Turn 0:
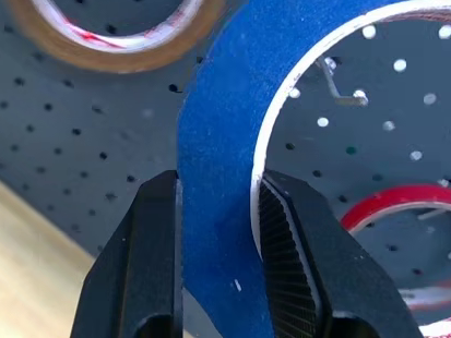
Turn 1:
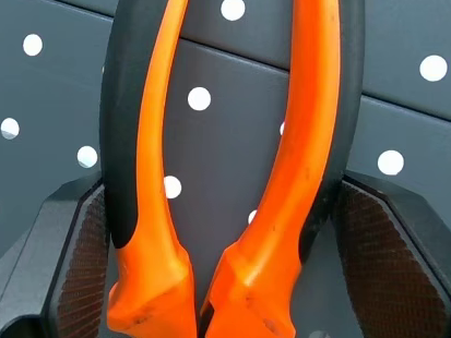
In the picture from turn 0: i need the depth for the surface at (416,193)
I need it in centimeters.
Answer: 25.5 centimeters
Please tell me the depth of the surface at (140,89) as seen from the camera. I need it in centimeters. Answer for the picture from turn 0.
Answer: 24.4 centimeters
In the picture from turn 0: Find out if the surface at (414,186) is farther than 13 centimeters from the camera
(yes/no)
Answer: yes
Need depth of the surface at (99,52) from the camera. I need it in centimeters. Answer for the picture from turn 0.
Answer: 21.7 centimeters
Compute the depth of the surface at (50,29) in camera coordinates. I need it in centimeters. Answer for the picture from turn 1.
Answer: 10.9 centimeters
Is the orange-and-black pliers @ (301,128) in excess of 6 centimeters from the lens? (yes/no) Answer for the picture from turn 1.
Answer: yes
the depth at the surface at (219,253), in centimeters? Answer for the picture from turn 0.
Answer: 10.1 centimeters
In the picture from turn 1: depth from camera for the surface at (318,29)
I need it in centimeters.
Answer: 9.0 centimeters
